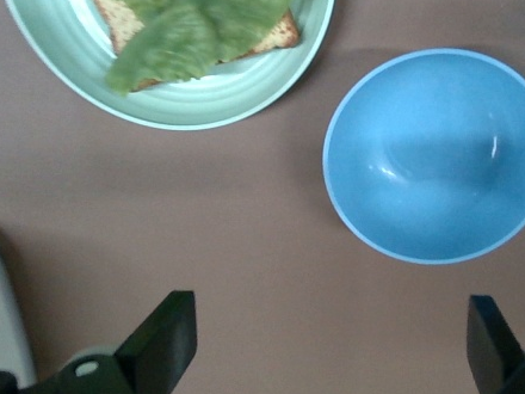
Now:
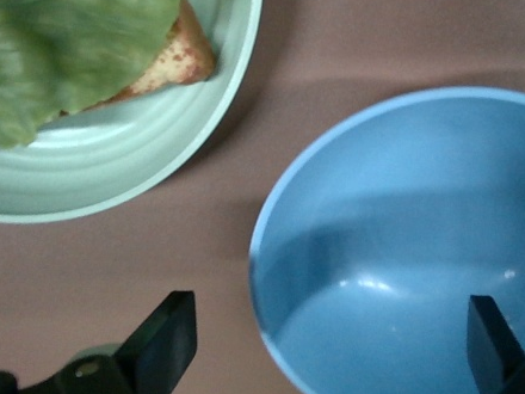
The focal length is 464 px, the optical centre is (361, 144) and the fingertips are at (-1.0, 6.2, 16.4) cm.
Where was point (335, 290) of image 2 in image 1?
[367, 174]
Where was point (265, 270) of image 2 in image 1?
[331, 157]
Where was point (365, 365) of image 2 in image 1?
[384, 220]
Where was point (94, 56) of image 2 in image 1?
[236, 30]
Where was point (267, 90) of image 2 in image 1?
[328, 55]
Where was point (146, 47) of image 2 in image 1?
[266, 25]
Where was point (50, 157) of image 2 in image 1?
[191, 93]
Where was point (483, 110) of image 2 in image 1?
[461, 64]
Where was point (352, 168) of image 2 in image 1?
[380, 102]
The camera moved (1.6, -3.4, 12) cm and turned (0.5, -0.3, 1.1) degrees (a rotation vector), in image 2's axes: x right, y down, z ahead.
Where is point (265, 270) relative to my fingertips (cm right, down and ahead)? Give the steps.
Same point in image 1: (331, 157)
Lens distortion: small
With the camera's turn undone = (331, 157) rotated by (-0.5, 0.3, -1.1) degrees = (334, 162)
Disparity in y = 162 − 270 = -108 px
Pixels from centre = 162 − 144 = 18 px
Depth = (focal length × move down − pixels from centre × move ahead) ÷ disparity = (464 × (-3.4) − 18 × 12) ÷ (-108) = (-1577.6 − 216) ÷ (-108) = -1793.6 ÷ (-108) = 16.6 cm
Right of the camera = (x − centre x) × depth ÷ focal length = (265 − 361) × 16.6 ÷ 464 = -3.4 cm
Down from the camera = (y − centre y) × depth ÷ focal length = (270 − 144) × 16.6 ÷ 464 = 4.5 cm
From the fingertips = (right, down, depth) − fingertips = (-3.4, 4.5, 16.6) − (-1.0, 6.2, 16.4) = (-2.4, -1.7, 0.2) cm
Between the fingers? maybe
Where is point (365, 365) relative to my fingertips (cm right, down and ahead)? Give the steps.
Same point in image 1: (384, 220)
Lens distortion: small
With the camera's turn undone = (384, 220) rotated by (-0.5, 0.3, -1.1) degrees = (388, 224)
Disparity in y = 224 − 365 = -141 px
Pixels from centre = 224 − 144 = 80 px
Depth = (focal length × move down − pixels from centre × move ahead) ÷ disparity = (464 × (-3.4) − 80 × 12) ÷ (-141) = (-1577.6 − 960) ÷ (-141) = -2537.6 ÷ (-141) = 18.0 cm
Right of the camera = (x − centre x) × depth ÷ focal length = (365 − 361) × 18.0 ÷ 464 = 0.2 cm
Down from the camera = (y − centre y) × depth ÷ focal length = (365 − 144) × 18.0 ÷ 464 = 8.6 cm
From the fingertips = (right, down, depth) − fingertips = (0.2, 8.6, 18.0) − (-1.0, 6.2, 16.4) = (1.2, 2.4, 1.6) cm
Between the fingers? no
